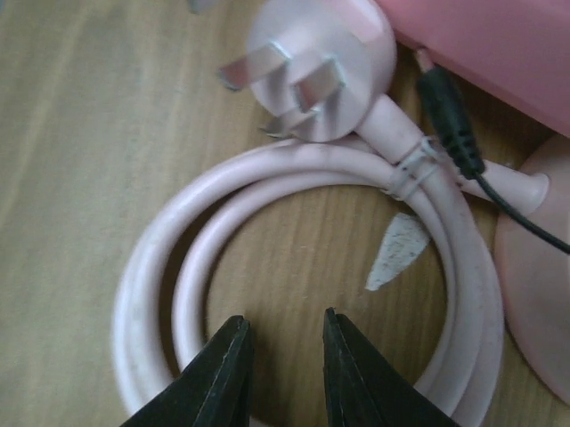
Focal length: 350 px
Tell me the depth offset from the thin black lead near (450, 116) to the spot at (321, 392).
The spot at (321, 392) is farther from the camera than the thin black lead near (450, 116) by 25 millimeters.
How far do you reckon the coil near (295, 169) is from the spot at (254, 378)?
The vector from the coil near (295, 169) to the spot at (254, 378) has a length of 60 millimeters.
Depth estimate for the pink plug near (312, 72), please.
The depth of the pink plug near (312, 72) is 74 millimeters.
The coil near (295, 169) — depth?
In camera coordinates, the coil near (295, 169) has a depth of 97 millimeters.
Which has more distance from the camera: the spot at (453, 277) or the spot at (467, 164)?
Between the spot at (467, 164) and the spot at (453, 277), the more distant from the lens is the spot at (453, 277).
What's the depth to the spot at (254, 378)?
From the viewpoint of this photo, the spot at (254, 378) is 98 millimeters away.
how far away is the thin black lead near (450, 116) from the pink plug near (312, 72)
The Euclidean distance from the pink plug near (312, 72) to the thin black lead near (450, 116) measures 31 millimeters.
